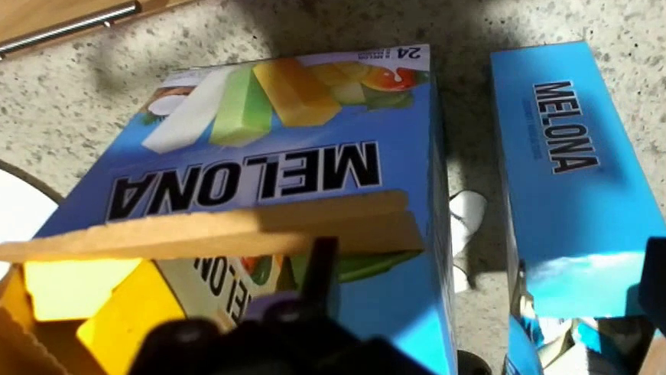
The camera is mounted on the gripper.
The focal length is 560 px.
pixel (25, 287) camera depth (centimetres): 29.0
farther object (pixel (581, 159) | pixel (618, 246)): pixel (581, 159)
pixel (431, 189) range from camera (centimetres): 29.0
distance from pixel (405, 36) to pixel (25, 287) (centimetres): 28.3
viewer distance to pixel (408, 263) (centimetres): 24.7
